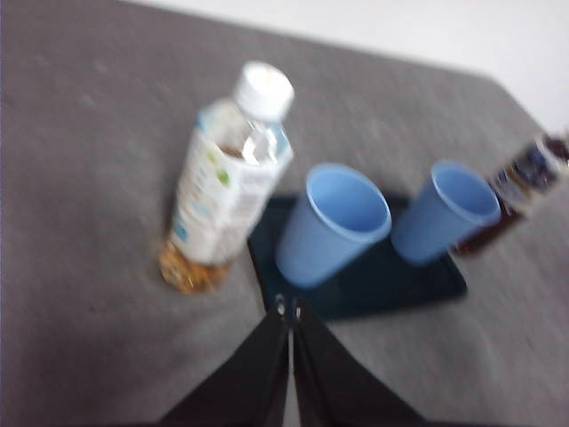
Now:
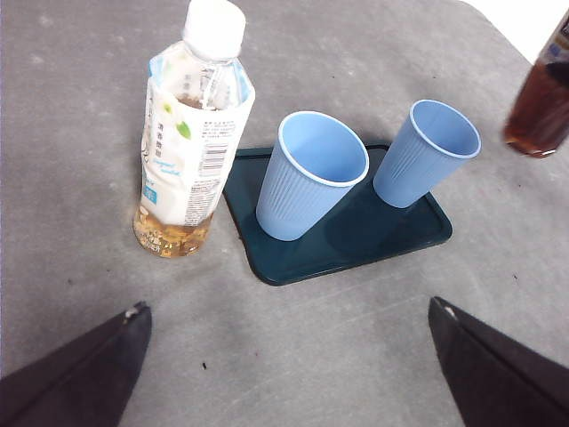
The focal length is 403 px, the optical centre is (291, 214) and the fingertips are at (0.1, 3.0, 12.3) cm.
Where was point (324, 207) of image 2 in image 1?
[343, 259]
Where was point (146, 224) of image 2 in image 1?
[171, 260]
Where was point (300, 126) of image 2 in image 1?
[328, 181]
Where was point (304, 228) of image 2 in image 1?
[321, 276]
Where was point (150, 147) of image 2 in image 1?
[188, 190]
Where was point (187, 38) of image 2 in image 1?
[238, 100]
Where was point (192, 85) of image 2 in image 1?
[235, 139]
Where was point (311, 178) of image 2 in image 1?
[333, 229]
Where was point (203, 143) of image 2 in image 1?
[238, 191]
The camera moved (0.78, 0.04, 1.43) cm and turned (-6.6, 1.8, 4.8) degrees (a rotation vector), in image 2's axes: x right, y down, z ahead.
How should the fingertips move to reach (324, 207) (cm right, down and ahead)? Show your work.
In image 1: (343, 259)
Lens distortion: small
Without the rotation = (343, 259) rotated by (6.6, -1.8, -4.8) degrees = (332, 208)
Disparity in x = 332 − 324 = 8 px, too small to triangulate
Depth by eye ≈ 35.1 cm
Right of the camera = (x − centre x) × depth ÷ focal length = (324 − 291) × 35.1 ÷ 403 = 2.9 cm
Down from the camera = (y − centre y) × depth ÷ focal length = (207 − 214) × 35.1 ÷ 403 = -0.6 cm
From the fingertips = (right, down, depth) − fingertips = (2.9, -0.6, 35.1) − (0.1, 3.0, 12.3) = (2.8, -3.6, 22.8) cm
Between the fingers? no
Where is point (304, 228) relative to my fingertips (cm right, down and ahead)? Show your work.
In image 1: (321, 276)
Lens distortion: small
Without the rotation = (321, 276) rotated by (6.6, -1.8, -4.8) degrees = (311, 227)
Disparity in x = 311 − 304 = 7 px, too small to triangulate
Depth by eye ≈ 38.5 cm
Right of the camera = (x − centre x) × depth ÷ focal length = (304 − 291) × 38.5 ÷ 403 = 1.2 cm
Down from the camera = (y − centre y) × depth ÷ focal length = (228 − 214) × 38.5 ÷ 403 = 1.3 cm
From the fingertips = (right, down, depth) − fingertips = (1.2, 1.3, 38.5) − (0.1, 3.0, 12.3) = (1.1, -1.7, 26.2) cm
Between the fingers? no
